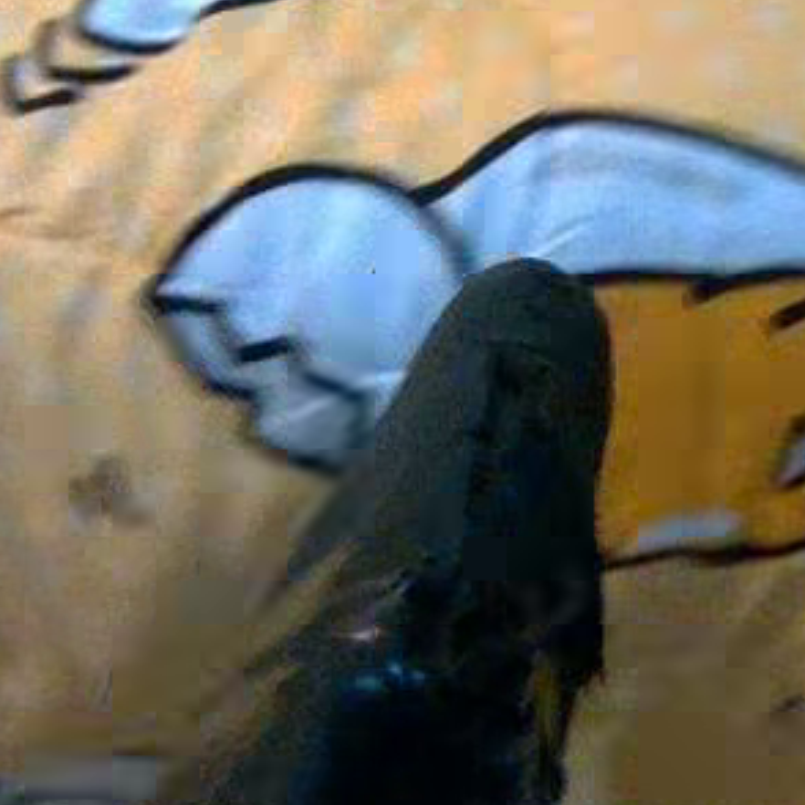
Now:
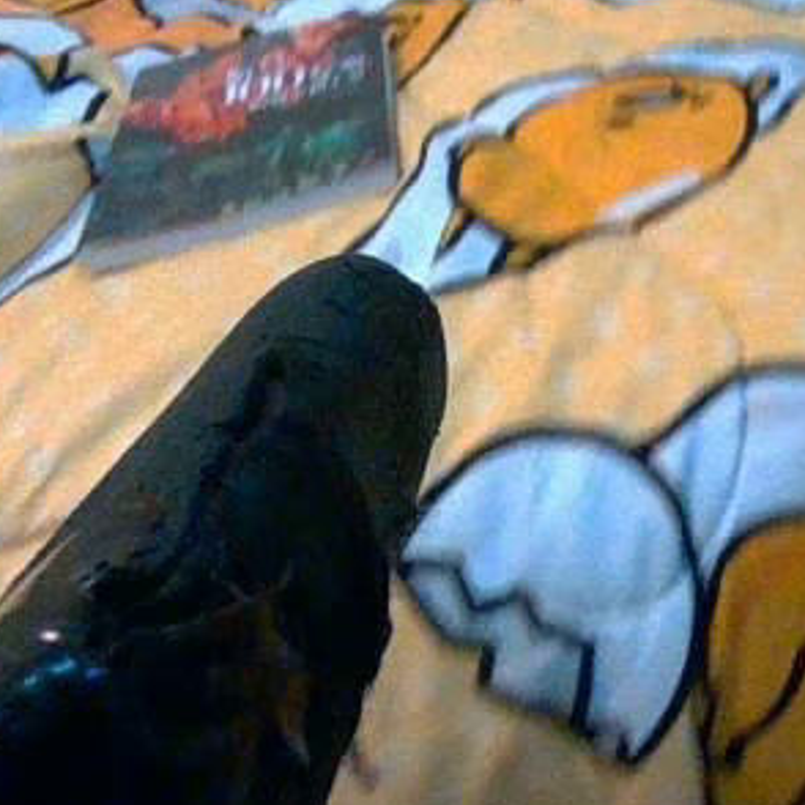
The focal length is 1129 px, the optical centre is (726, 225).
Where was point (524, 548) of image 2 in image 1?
[295, 294]
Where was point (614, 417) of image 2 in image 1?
[400, 159]
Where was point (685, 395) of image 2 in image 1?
[482, 140]
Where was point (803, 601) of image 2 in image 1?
hidden
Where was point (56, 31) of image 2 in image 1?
out of view
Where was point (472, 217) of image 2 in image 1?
out of view
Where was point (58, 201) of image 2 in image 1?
out of view
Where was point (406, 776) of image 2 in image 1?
[174, 519]
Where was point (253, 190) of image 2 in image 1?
out of view
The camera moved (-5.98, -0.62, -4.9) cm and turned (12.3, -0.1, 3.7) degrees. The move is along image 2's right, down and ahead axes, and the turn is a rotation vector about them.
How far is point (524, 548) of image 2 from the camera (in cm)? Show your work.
Same point in image 1: (295, 294)
Lens distortion: small
Corrected for the turn = (295, 294) rotated by (-12.3, 0.1, -3.7) degrees = (294, 573)
Disparity in x = 294 - 524 = -230 px
Pixels from centre = 294 - 726 = -432 px
Depth = (focal length * move right - pixels from centre * move ahead) / disparity = (1129 * (-5.98) - (-432) * (-4.9)) / (-230) = (-6751.42 - 2116.8) / (-230) = -8868.22 / (-230) = 38.6 cm
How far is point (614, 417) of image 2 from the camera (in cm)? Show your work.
Same point in image 1: (400, 159)
Lens distortion: small
Corrected for the turn = (400, 159) rotated by (-12.3, 0.1, -3.7) degrees = (402, 424)
Disparity in x = 402 - 614 = -212 px
Pixels from centre = 402 - 726 = -324 px
Depth = (focal length * move right - pixels from centre * move ahead) / disparity = (1129 * (-5.98) - (-324) * (-4.9)) / (-212) = (-6751.42 - 1587.6) / (-212) = -8339.02 / (-212) = 39.3 cm
